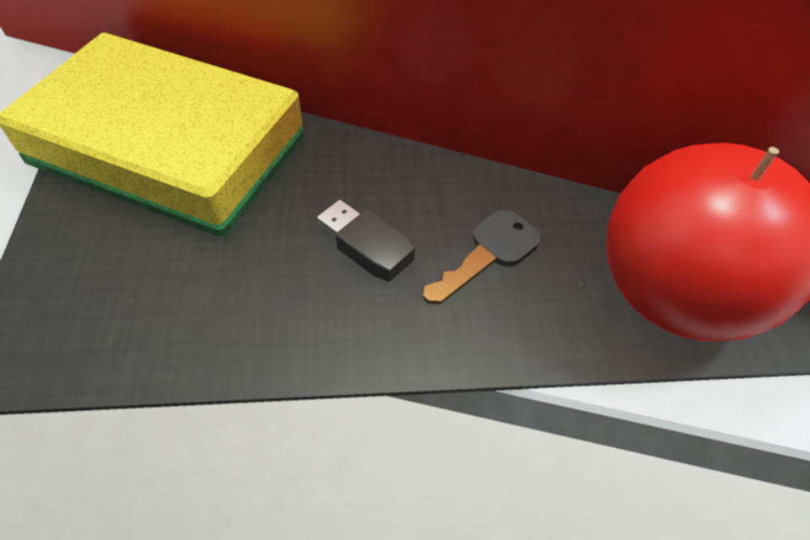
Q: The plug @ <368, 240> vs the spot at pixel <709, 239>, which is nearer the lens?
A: spot at pixel <709, 239>
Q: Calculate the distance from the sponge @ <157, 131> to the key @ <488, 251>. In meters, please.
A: 0.131
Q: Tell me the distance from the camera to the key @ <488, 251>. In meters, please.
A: 0.221
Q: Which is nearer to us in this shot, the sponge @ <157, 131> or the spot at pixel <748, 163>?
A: spot at pixel <748, 163>
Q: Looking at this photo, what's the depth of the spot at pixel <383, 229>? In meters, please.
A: 0.218
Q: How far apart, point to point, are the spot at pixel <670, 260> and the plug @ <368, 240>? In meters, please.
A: 0.099
